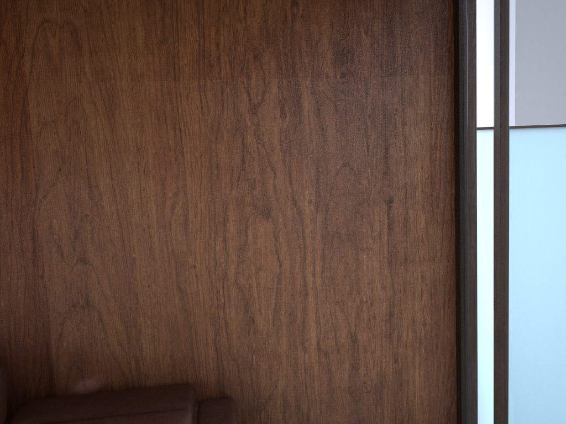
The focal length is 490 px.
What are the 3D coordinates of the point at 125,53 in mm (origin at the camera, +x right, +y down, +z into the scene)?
(-624, -611, 1851)

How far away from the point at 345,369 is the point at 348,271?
424 millimetres

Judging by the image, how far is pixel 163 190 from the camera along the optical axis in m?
1.92

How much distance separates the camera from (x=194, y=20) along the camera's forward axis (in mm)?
1873

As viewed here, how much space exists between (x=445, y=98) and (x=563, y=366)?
1.11m

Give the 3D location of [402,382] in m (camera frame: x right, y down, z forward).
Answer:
(0.49, 0.73, 2.13)

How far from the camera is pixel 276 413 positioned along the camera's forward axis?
81.4 inches

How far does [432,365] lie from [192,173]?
1318 mm

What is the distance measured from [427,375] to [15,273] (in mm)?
1741

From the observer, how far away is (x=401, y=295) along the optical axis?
6.87 ft

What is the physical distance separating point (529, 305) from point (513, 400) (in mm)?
386

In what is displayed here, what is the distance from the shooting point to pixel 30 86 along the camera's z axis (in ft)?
5.96

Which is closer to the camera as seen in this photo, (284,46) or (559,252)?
(559,252)

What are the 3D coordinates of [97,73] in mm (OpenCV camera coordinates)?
(-728, -534, 1844)

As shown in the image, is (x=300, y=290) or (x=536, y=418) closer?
(x=536, y=418)

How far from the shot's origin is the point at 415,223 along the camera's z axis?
2070mm

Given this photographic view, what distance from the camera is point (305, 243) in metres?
2.02

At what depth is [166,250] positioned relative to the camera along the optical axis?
1941mm

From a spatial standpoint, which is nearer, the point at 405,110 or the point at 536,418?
the point at 536,418

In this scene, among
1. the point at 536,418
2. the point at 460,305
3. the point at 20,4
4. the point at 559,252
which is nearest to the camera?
the point at 559,252

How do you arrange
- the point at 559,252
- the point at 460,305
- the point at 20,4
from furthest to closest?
the point at 460,305 > the point at 20,4 > the point at 559,252

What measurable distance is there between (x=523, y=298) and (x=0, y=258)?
1.91 m

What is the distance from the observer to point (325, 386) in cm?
209
